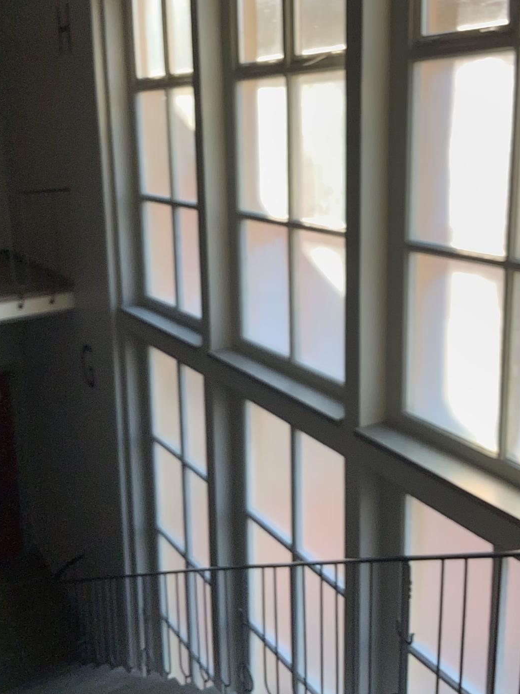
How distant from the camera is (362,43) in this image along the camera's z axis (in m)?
3.56

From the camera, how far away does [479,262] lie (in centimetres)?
335

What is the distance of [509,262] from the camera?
10.5 ft

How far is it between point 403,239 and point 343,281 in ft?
1.22

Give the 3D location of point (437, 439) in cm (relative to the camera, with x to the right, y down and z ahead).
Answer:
(81, 42, 373)

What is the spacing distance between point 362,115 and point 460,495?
5.64 ft

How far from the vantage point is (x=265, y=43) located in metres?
4.54

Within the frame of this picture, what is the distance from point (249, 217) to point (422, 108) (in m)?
1.50

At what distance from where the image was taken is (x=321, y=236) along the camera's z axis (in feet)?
14.6

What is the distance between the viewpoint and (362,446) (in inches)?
158

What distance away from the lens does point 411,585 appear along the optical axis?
409 centimetres

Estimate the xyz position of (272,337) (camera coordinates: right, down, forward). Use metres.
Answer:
(0.07, -0.06, 4.96)

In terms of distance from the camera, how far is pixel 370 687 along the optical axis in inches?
173

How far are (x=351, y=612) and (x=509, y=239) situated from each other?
7.47 feet

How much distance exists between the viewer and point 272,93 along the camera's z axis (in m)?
4.62

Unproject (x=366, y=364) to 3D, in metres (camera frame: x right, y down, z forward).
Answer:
(0.52, 0.08, 3.96)
